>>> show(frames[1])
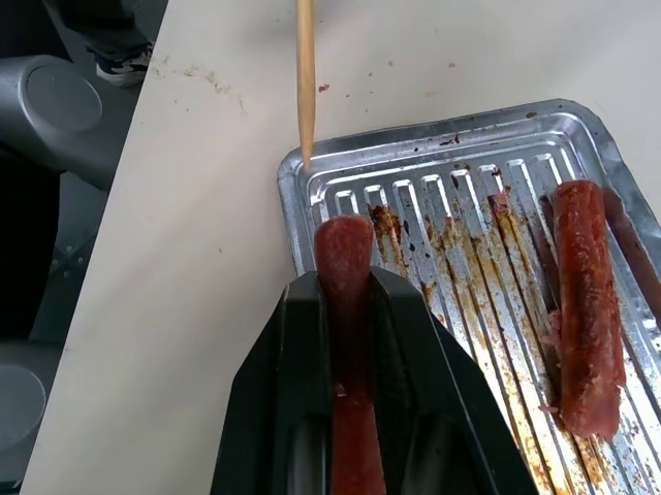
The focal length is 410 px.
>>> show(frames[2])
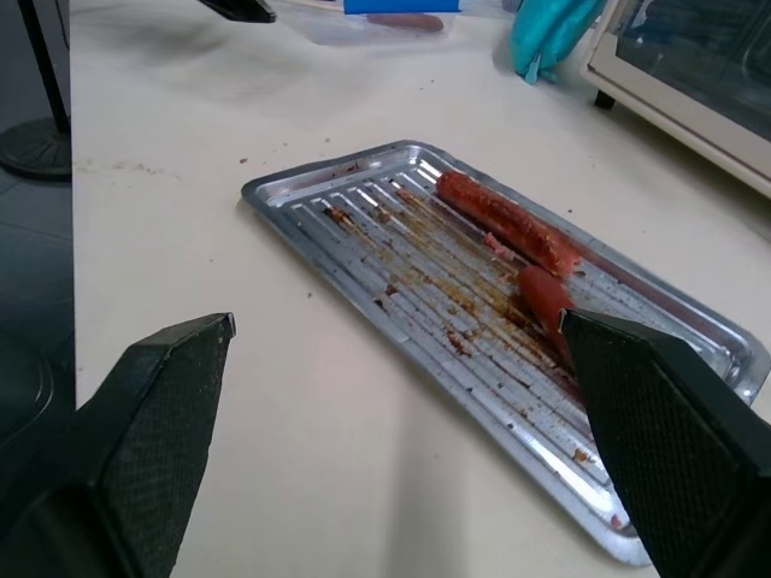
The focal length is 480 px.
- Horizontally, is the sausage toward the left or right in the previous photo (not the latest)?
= right
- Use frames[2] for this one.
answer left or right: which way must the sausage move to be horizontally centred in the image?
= left
